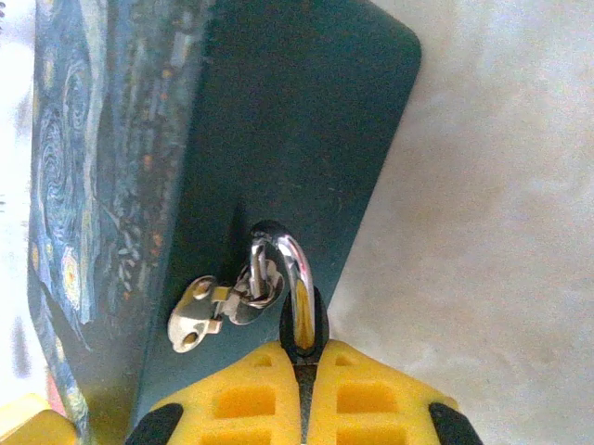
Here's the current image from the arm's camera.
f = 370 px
est. distance the metal hasp near (x=200, y=316) to the blue painted tin near (x=140, y=167): 1.6 in.
estimated depth of the metal hasp near (x=200, y=316): 3.6 in.
pixel (x=187, y=40) z distance from camera: 2.7 in.
